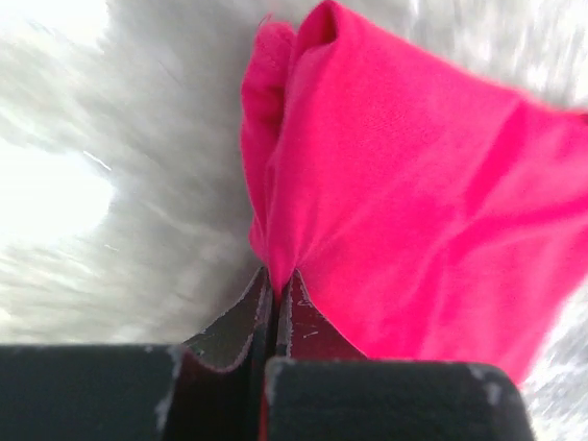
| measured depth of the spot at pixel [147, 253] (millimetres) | 183 |
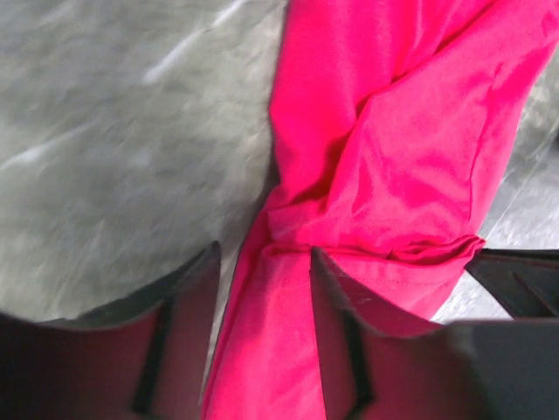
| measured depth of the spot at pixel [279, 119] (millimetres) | 141 |
